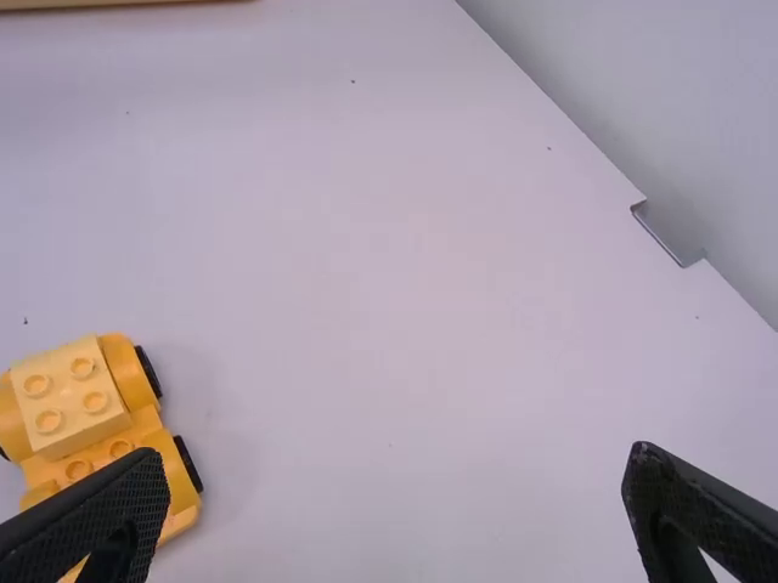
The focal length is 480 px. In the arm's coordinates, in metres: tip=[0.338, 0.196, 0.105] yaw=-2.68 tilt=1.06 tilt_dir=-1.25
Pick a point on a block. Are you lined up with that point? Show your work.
Block: at (71, 406)
Going straight down, the gripper lands at: (319, 548)
Offset right in the picture ≈ -0.103 m
Offset up in the picture ≈ 0.042 m
Picture right, in the arm's axes = (cos(yaw), sin(yaw)) = (cos(-2.68), sin(-2.68)) = (-0.895, -0.445)
Picture up, in the arm's axes = (-sin(yaw), cos(yaw)) = (0.445, -0.895)
Move = offset right * picture right + offset up * picture up = -0.103 * (-0.895, -0.445) + 0.042 * (0.445, -0.895) = (0.111, 0.008) m
New position = tip + move = (0.338, 0.196) + (0.111, 0.008) = (0.449, 0.204) m
Distance to move = sqrt(0.111^2 + 0.008^2) = 0.111 m
Lined up (within 0.02 m)? 0.111 >= 0.02, so no
